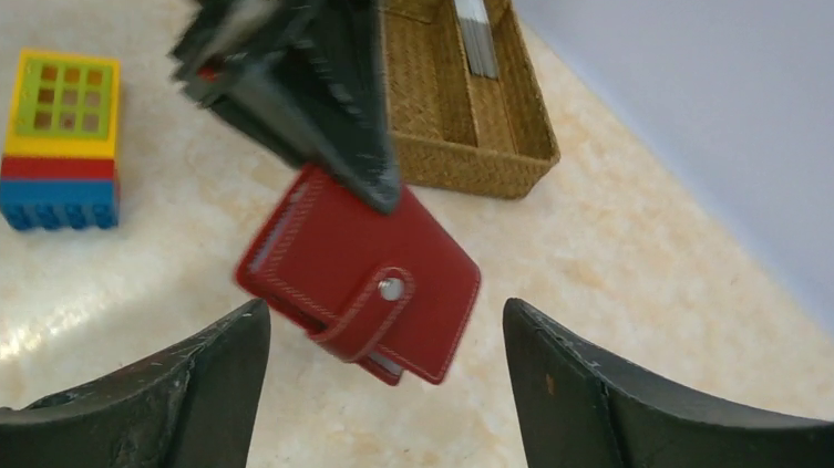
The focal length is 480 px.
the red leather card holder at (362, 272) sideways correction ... 1.2 cm to the left
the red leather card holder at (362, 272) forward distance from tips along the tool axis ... 3.9 cm
